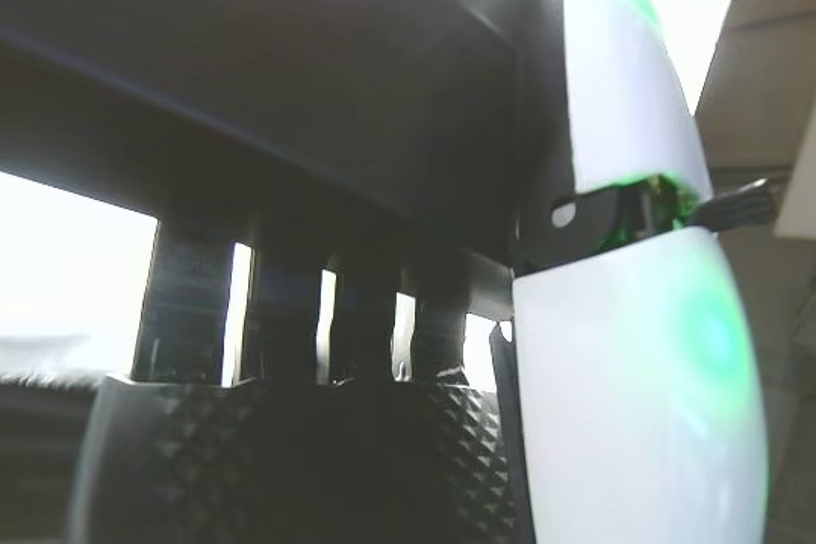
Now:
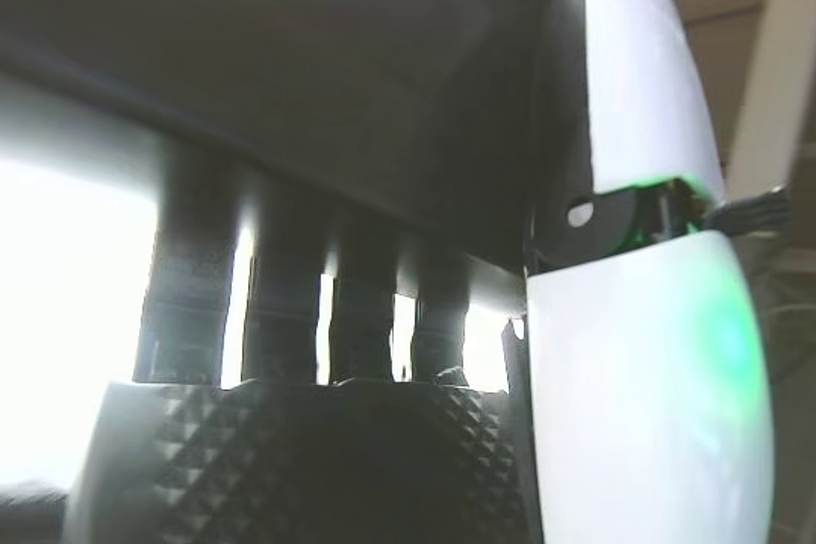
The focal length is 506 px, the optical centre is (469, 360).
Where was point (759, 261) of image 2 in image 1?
out of view
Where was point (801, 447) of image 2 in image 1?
out of view
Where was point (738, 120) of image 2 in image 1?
[808, 122]
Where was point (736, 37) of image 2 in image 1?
[813, 37]
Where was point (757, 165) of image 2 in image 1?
out of view
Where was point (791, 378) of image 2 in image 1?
out of view
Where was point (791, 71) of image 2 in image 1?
out of view
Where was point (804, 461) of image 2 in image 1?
out of view
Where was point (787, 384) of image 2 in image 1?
out of view
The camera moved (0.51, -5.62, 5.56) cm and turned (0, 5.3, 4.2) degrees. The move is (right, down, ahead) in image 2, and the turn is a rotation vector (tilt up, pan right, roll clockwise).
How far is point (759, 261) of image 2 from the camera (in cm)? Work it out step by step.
In image 1: out of view, so can't triangulate
Depth ~ 182.7 cm
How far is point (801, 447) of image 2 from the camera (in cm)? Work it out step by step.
In image 1: out of view, so can't triangulate
Depth ~ 187.1 cm
